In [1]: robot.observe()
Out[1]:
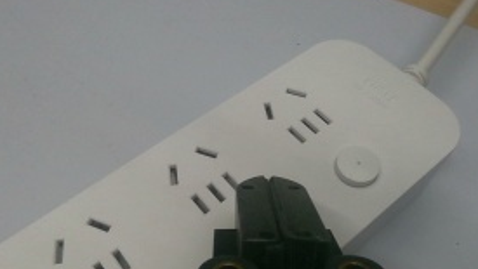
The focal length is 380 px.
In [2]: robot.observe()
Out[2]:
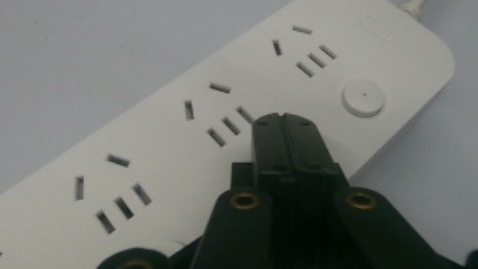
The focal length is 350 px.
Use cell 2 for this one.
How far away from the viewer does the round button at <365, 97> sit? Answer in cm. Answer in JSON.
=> {"result_cm": 12.2}
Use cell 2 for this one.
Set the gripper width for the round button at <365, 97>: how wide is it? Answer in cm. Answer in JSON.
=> {"result_cm": 1.4}
